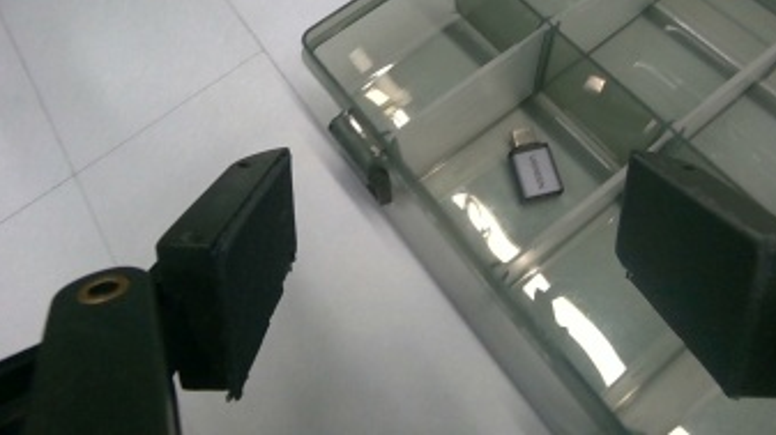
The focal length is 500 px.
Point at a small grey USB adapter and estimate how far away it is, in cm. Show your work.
Position in the image: (533, 162)
Endpoints: (512, 170), (552, 157)
Span in pixels = sqrt((552 - 512)^2 + (170 - 157)^2) = 42 px
Actual span ≈ 1.5 cm
Depth = focal length * actual span / span in pixels = 500 * 1.5 / 42 = 17.9 cm
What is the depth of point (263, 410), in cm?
15.9
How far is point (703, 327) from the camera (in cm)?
7.8
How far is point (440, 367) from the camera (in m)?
0.158
